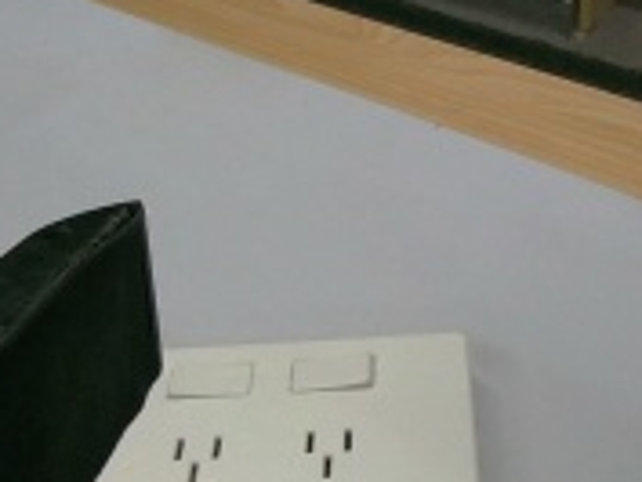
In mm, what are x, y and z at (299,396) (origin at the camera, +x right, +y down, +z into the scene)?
(-6, 54, 284)

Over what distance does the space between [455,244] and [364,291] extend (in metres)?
0.047

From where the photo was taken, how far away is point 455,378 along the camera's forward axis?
279 mm

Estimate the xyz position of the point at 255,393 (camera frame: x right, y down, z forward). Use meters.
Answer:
(-0.021, 0.053, 0.288)

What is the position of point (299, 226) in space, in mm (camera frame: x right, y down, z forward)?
(-9, -7, 379)

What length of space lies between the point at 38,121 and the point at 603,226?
31.8 centimetres

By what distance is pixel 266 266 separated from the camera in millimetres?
364

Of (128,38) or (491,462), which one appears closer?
(491,462)

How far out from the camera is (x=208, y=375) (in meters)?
0.297

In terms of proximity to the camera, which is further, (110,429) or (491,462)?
(491,462)

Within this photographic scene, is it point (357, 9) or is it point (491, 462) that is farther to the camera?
point (357, 9)

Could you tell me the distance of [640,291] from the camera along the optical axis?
32.0 centimetres

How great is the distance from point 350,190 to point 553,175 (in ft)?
0.329

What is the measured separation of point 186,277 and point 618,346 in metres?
0.189

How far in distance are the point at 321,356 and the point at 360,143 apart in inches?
6.09

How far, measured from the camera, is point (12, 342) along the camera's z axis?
0.231 feet

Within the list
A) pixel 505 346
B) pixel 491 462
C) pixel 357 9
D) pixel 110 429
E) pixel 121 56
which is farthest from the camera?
pixel 357 9

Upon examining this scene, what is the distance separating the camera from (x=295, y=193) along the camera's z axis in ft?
1.297

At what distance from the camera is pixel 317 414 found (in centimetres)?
27.8

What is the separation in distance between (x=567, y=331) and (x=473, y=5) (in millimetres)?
1435

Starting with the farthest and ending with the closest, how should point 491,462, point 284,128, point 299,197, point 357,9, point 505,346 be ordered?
point 357,9 > point 284,128 > point 299,197 > point 505,346 > point 491,462

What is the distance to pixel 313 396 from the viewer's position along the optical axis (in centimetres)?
28.3

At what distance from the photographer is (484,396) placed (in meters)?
0.300
